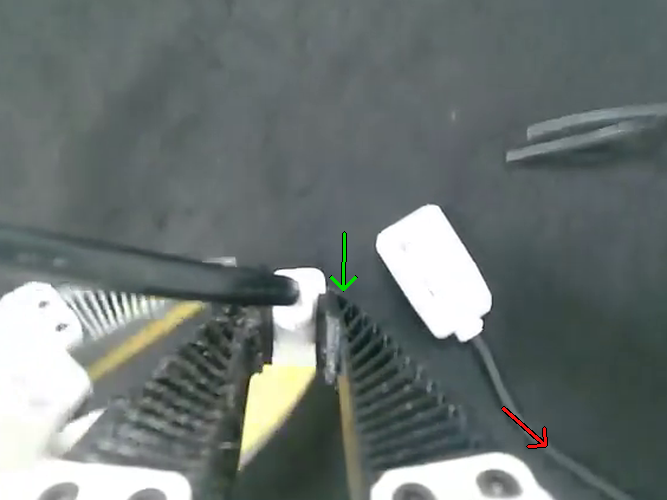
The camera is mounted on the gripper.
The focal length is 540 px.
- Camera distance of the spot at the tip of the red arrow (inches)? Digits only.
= 9.3
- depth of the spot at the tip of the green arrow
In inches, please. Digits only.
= 9.6
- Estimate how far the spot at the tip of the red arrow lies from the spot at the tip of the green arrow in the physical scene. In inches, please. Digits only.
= 4.3
